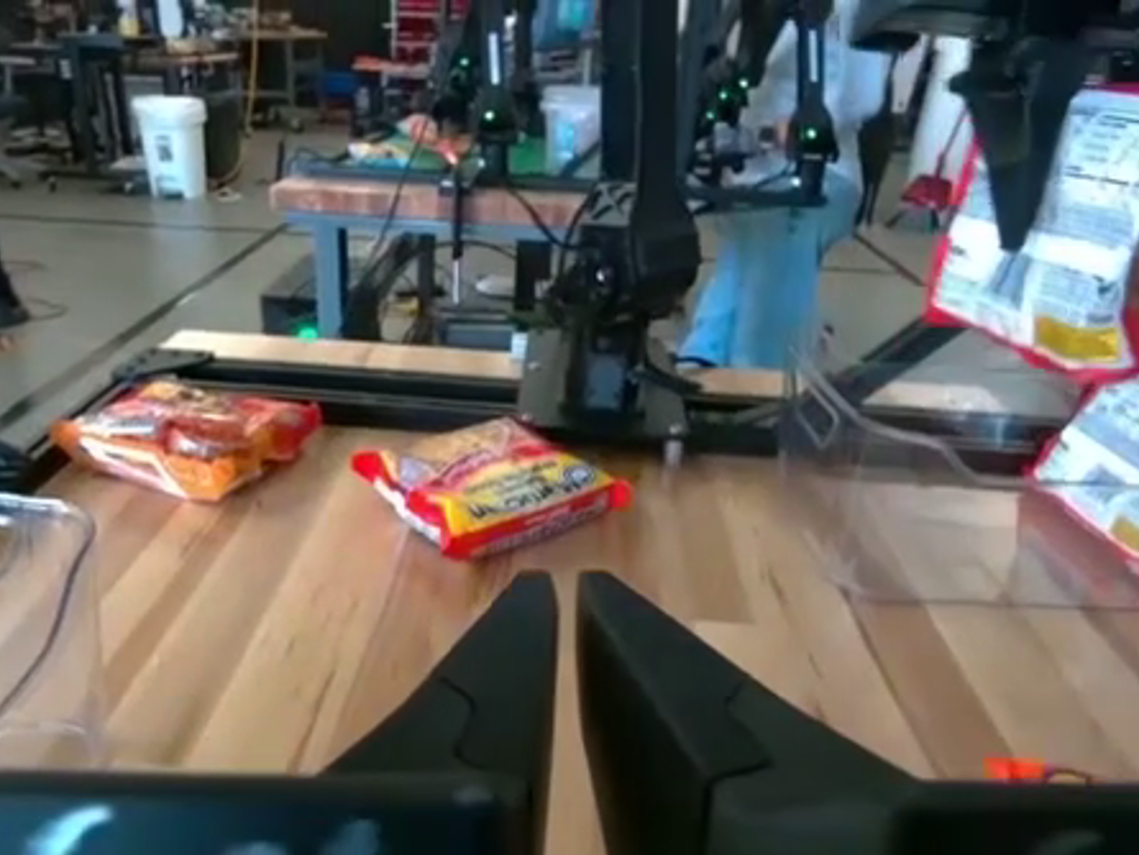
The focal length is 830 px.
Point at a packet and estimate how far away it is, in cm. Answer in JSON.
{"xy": [188, 439], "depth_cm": 52.5}
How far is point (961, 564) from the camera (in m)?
0.48
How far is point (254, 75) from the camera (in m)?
5.54
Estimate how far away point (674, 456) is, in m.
0.60
